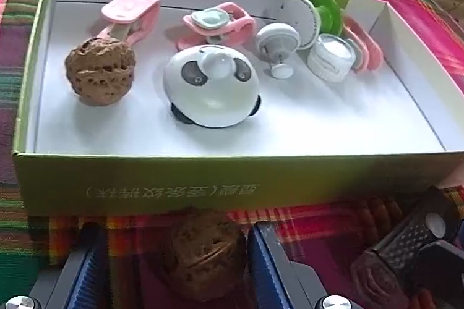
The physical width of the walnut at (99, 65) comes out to 3 cm.
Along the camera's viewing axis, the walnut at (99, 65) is 15 cm out.
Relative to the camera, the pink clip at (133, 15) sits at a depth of 18 cm.
